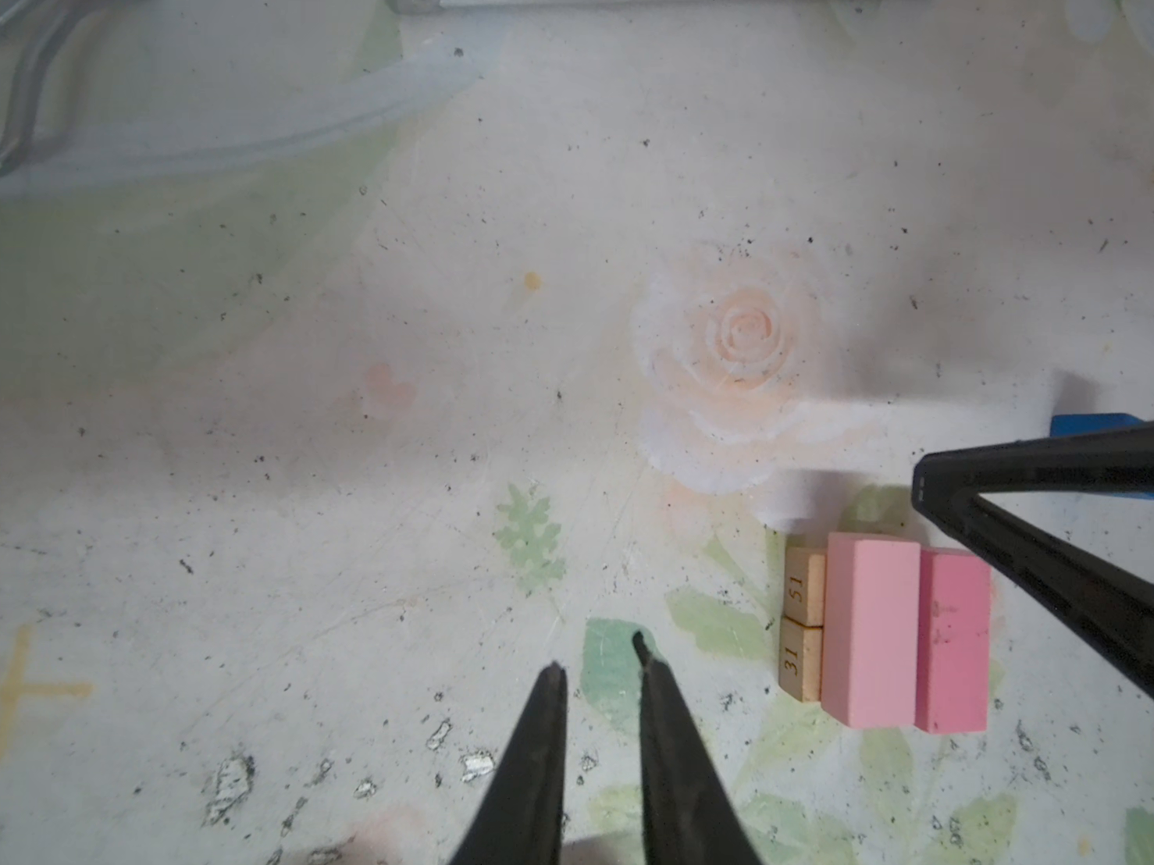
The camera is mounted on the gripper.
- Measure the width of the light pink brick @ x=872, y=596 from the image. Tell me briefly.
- To grasp the light pink brick @ x=872, y=596, the gripper must open about 3.2 cm.
